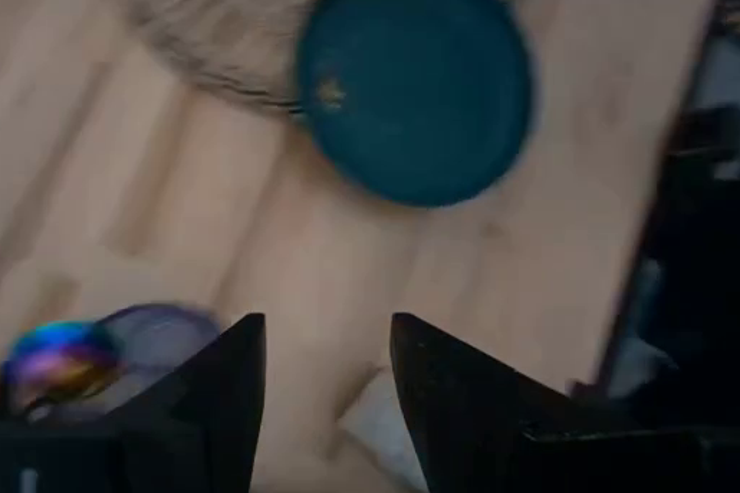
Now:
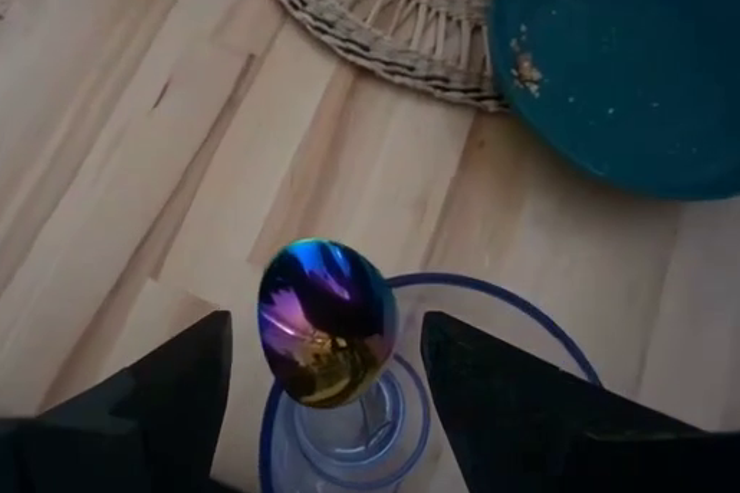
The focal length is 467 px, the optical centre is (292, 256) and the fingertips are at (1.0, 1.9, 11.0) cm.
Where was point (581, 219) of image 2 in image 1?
[359, 214]
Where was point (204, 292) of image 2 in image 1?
[68, 269]
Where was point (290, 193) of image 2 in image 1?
[137, 187]
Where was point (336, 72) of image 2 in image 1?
[176, 82]
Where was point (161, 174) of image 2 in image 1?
[24, 168]
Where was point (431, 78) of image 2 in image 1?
[254, 92]
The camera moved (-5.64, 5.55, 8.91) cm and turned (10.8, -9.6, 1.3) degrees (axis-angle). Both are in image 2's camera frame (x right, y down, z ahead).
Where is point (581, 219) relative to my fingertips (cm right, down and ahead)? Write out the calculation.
Same point in image 1: (359, 214)
Lens distortion: small
Without the rotation = (359, 214) rotated by (-10.8, 9.6, -1.3) degrees = (442, 300)
Shift in x = 442 - 581 = -139 px
Pixels from centre = 442 - 292 = 150 px
Depth = (focal length · move right - pixels from centre · move ahead) / shift = (467 · (-5.64) - 150 · 8.91) / (-139) = (-2633.88 - 1336.5) / (-139) = -3970.38 / (-139) = 28.6 cm
Right of the camera ≈ 17.9 cm
Down from the camera ≈ -2.3 cm
From the fingertips = (right, down, depth) - fingertips = (17.9, -2.3, 28.6) - (1.0, 1.9, 11.0) = (16.9, -4.2, 17.6) cm
Between the fingers? no
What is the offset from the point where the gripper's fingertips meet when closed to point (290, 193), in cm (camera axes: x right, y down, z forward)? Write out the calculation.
Same point in image 1: (137, 187)
Lens distortion: small
Without the rotation = (137, 187) rotated by (-10.8, 9.6, -1.3) degrees = (221, 279)
Shift in y = 279 - 193 = 86 px
Pixels from centre = 279 - 256 = 23 px
Depth = (focal length · move down - pixels from centre · move ahead) / shift = (467 · 5.55 - 23 · 8.91) / 86 = (2591.85 - 204.93) / 86 = 2386.92 / 86 = 27.8 cm
Right of the camera = (x - centre x) · depth / focal length = (290 - 292) · 27.8 / 467 = -0.1 cm
Down from the camera = (y - centre y) · depth / focal length = (193 - 256) · 27.8 / 467 = -3.8 cm
From the fingertips = (right, down, depth) - fingertips = (-0.1, -3.8, 27.8) - (1.0, 1.9, 11.0) = (-1.1, -5.7, 16.8) cm
Between the fingers? no
